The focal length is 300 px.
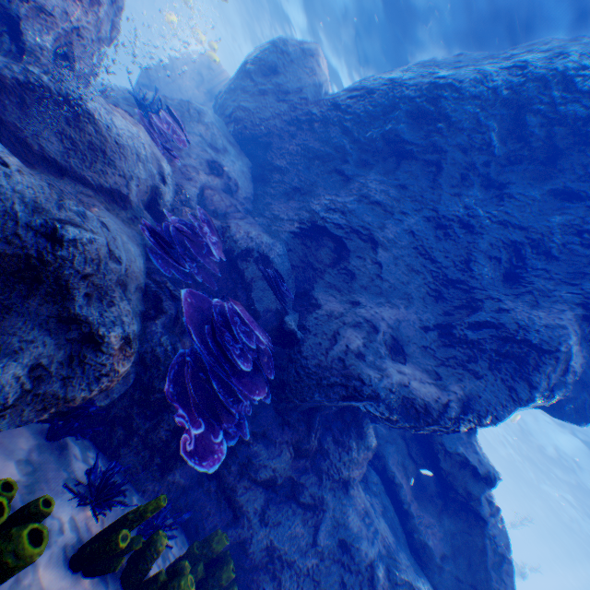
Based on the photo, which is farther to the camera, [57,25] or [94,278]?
[57,25]

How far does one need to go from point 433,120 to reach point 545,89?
6.45ft

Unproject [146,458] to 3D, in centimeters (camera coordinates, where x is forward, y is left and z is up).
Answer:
(391, 197, -217)

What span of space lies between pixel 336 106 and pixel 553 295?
247 inches

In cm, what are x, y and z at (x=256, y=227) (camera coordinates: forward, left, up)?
(680, 88, 156)

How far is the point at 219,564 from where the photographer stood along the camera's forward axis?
11.7ft

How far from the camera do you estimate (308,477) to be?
16.6 feet

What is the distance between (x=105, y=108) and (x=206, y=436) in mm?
4563

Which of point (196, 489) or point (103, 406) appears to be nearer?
point (103, 406)

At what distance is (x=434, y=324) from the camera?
18.4 ft

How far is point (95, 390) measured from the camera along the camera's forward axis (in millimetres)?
2691

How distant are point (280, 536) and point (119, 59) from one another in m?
39.5

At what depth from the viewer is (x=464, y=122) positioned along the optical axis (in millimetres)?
6172

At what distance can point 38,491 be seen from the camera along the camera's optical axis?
7.77ft

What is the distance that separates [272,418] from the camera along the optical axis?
505 cm

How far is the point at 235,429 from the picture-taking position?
3906mm

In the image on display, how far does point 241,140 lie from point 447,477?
950 centimetres

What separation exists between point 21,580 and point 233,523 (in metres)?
3.13

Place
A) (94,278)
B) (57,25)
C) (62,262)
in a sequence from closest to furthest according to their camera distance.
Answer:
(62,262) → (94,278) → (57,25)

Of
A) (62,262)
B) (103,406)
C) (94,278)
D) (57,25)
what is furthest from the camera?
(57,25)

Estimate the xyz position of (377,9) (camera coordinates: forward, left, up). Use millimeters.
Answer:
(11797, -3299, 11410)

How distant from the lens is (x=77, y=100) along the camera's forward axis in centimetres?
385

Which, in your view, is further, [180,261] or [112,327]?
[180,261]
